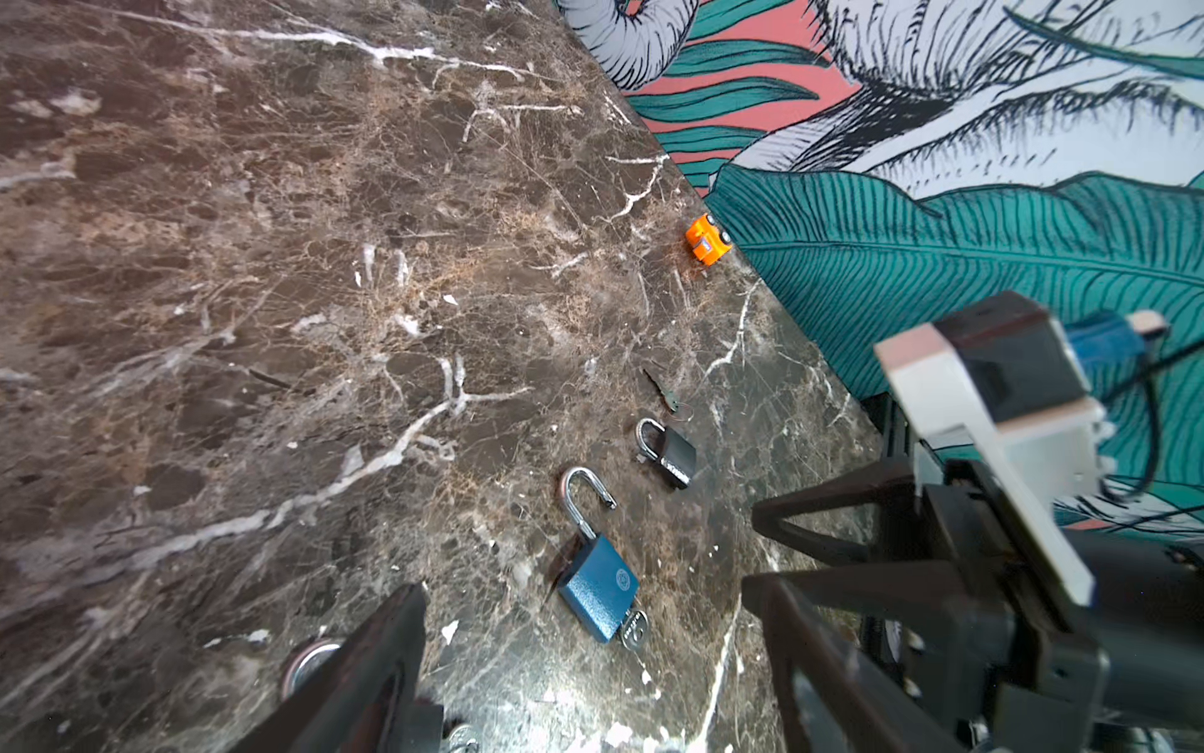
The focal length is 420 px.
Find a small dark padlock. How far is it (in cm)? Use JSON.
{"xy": [675, 453], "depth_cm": 29.2}
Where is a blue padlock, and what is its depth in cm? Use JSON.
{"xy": [599, 584], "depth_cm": 22.0}
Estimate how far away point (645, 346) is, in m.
0.34
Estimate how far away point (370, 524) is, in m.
0.19
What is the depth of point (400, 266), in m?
0.25
